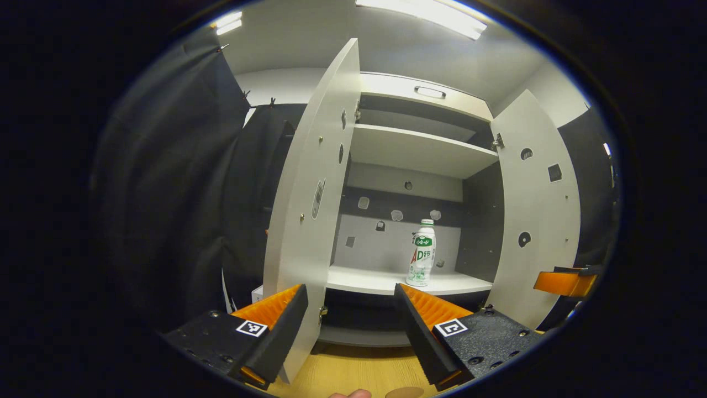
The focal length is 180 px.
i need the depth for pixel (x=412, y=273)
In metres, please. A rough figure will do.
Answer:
0.42
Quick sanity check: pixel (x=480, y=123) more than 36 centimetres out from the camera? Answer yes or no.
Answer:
Yes
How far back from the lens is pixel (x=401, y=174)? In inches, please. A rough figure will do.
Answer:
27
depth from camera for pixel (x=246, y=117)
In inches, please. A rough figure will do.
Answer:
31
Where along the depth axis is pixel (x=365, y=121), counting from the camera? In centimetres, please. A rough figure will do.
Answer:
68
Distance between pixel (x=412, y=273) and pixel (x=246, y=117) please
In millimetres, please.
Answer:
1156
